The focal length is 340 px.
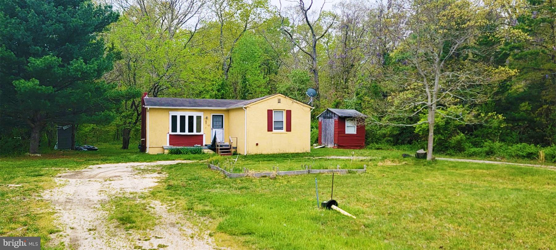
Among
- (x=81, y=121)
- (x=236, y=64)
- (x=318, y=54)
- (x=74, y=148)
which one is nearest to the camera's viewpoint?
(x=81, y=121)

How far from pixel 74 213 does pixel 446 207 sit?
664cm

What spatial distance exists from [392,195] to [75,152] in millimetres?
17561

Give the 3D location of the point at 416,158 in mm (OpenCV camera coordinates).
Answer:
(5682, 1375, 13781)

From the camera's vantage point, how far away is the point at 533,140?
17.0 meters

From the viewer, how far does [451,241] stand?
4.49m

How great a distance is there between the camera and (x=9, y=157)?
14.3 metres

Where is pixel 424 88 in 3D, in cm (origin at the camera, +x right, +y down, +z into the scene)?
(664, -166, 1520)

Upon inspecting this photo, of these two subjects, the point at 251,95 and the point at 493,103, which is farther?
the point at 251,95

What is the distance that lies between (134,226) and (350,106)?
2122 cm

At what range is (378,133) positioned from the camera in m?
21.7

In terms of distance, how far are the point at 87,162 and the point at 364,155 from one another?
12311 mm

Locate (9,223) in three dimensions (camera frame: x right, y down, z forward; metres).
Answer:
(-4.04, 1.49, 5.05)

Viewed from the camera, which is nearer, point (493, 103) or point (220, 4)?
point (493, 103)

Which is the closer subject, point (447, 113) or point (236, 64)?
point (447, 113)

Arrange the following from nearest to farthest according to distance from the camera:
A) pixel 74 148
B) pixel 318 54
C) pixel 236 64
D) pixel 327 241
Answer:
pixel 327 241
pixel 74 148
pixel 236 64
pixel 318 54

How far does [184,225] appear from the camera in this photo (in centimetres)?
520

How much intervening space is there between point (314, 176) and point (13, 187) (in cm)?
748

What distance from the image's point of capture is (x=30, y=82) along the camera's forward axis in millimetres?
12977

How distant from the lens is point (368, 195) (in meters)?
7.21

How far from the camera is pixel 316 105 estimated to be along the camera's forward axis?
27438 mm

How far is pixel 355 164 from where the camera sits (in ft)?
36.3

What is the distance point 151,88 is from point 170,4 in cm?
829
